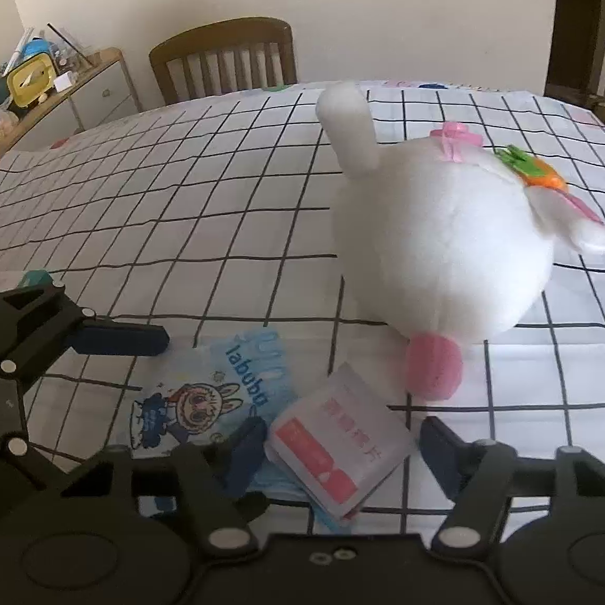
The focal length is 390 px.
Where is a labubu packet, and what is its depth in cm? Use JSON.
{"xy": [208, 392], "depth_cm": 17.8}
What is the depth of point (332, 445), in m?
0.151
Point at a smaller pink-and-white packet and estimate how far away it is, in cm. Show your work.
Location: (339, 450)
Opposite edges: (296, 400), (381, 481)
Size in pixels = √((381 - 296)² + (481 - 400)²) = 117 px
Actual size ≈ 4.8 cm
Depth = focal length × actual size / size in pixels = 390 × 4.8 / 117 = 16.0 cm
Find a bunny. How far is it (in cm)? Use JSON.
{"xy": [438, 241], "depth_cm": 13.6}
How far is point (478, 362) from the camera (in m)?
0.182
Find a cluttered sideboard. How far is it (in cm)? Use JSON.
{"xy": [71, 93], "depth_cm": 65.2}
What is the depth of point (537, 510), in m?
0.134
